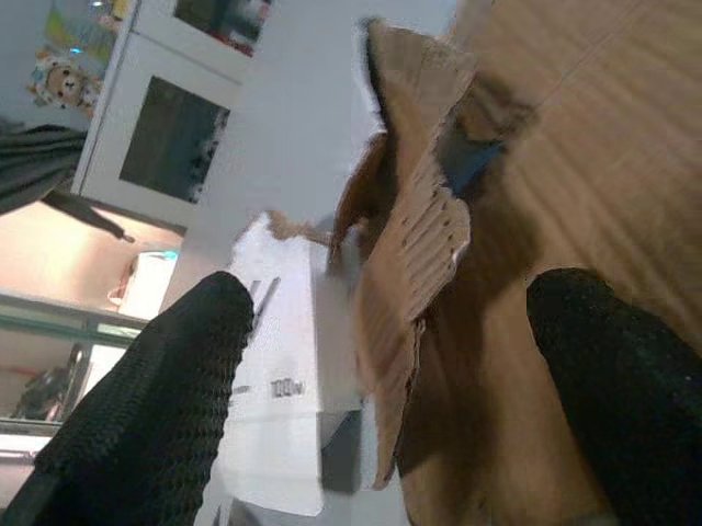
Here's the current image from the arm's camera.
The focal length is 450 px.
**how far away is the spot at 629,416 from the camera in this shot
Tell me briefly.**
Approximately 67 mm.

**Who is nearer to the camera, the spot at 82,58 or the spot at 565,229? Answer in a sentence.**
The spot at 565,229 is closer.

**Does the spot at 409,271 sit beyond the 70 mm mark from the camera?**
yes

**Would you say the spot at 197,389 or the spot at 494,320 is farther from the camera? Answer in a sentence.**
I think the spot at 494,320.

